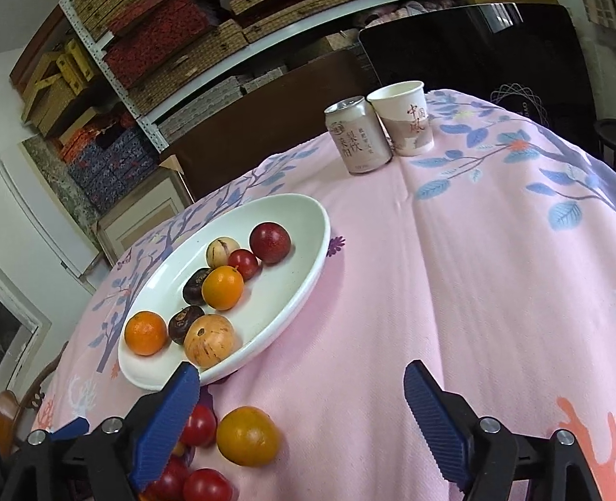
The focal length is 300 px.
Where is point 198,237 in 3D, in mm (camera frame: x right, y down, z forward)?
(-148, -20, 382)

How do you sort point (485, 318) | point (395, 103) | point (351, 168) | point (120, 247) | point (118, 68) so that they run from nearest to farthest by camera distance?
point (485, 318), point (395, 103), point (351, 168), point (118, 68), point (120, 247)

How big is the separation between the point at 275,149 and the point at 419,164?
2.903 feet

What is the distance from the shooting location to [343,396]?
0.159 m

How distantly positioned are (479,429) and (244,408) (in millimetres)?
131

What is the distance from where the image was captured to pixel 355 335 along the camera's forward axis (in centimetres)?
18.9

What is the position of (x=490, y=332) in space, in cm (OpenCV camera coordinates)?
(10.3, 4.3, 13.9)

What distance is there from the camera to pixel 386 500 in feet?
0.327

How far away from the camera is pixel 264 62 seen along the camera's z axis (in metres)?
1.062

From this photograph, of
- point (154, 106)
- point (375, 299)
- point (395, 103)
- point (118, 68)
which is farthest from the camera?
point (154, 106)

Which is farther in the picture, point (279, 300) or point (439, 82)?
point (439, 82)

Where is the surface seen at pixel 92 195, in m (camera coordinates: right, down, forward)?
(-1.179, -0.342, 1.313)

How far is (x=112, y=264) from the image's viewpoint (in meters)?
1.341

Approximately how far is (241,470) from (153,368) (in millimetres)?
147

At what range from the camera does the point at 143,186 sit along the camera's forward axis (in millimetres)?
1173

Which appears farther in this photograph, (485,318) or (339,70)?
(339,70)

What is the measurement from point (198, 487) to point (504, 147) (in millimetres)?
386

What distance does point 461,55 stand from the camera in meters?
0.770

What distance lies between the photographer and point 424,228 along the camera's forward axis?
233 mm

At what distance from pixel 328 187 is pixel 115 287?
1.549ft

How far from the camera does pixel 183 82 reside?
961 millimetres

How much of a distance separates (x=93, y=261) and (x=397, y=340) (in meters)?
1.638

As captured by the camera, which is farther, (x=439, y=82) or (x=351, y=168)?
(x=439, y=82)
